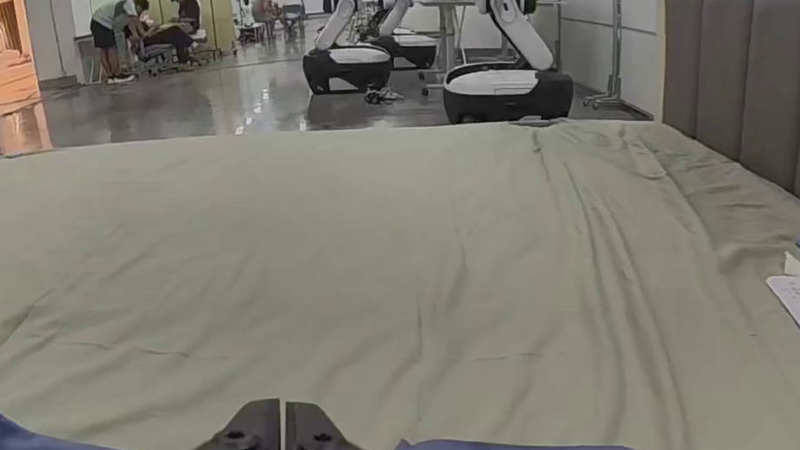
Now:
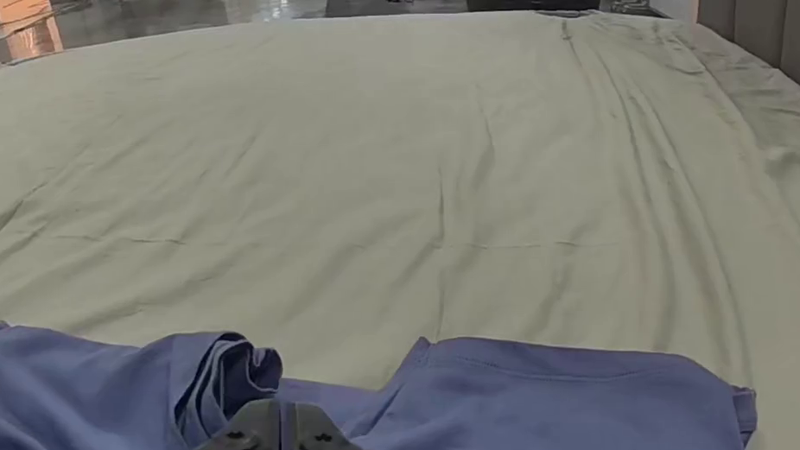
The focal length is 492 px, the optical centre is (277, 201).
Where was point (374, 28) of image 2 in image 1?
[357, 144]
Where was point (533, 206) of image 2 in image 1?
[501, 321]
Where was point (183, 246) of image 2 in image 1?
[191, 359]
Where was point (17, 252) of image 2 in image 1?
[33, 355]
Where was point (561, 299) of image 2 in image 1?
[524, 403]
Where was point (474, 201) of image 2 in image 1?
[449, 318]
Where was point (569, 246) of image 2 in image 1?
[532, 356]
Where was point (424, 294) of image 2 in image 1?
[405, 404]
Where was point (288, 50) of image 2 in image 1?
[278, 165]
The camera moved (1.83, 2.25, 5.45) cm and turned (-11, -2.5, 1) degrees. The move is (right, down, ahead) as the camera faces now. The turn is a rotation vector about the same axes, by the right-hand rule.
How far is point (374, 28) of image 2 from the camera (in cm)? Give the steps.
Match in image 1: (357, 144)
Lens distortion: too large to triangulate
Estimated depth ≈ 90.0 cm
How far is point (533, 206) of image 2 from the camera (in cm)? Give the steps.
Match in image 1: (501, 321)
Lens distortion: too large to triangulate
Estimated depth ≈ 36.3 cm
